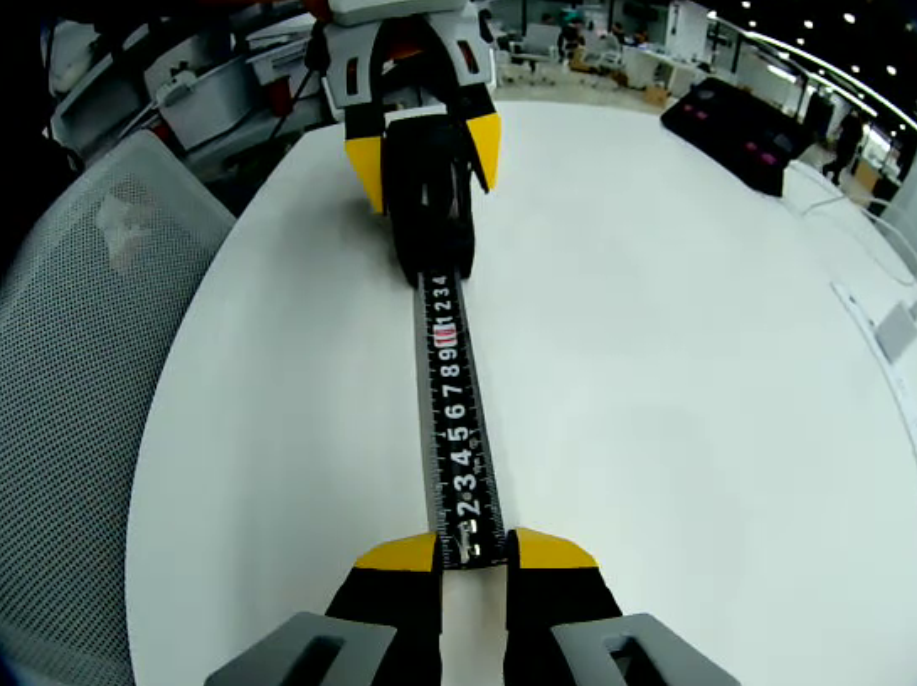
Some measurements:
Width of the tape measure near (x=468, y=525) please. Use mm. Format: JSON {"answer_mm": 24}
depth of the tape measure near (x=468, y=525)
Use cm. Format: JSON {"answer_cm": 11.6}
